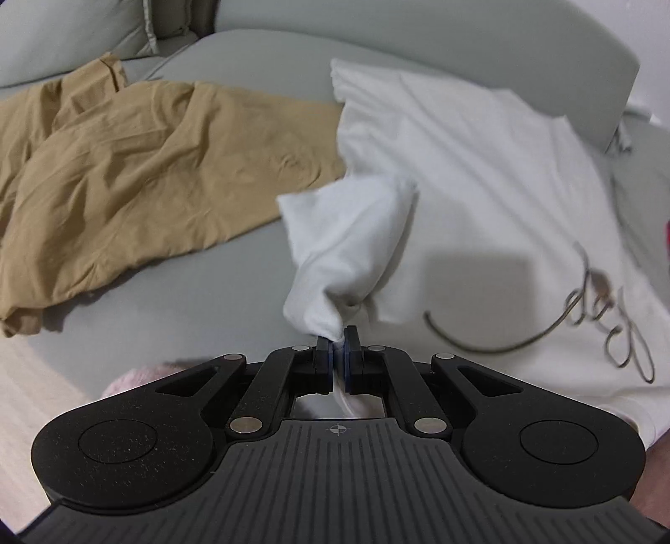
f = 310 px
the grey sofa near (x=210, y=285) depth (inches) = 7.8
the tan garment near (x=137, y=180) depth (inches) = 7.7
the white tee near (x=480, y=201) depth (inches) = 11.4
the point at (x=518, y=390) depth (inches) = 2.8
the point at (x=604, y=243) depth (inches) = 11.6
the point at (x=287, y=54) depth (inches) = 16.0
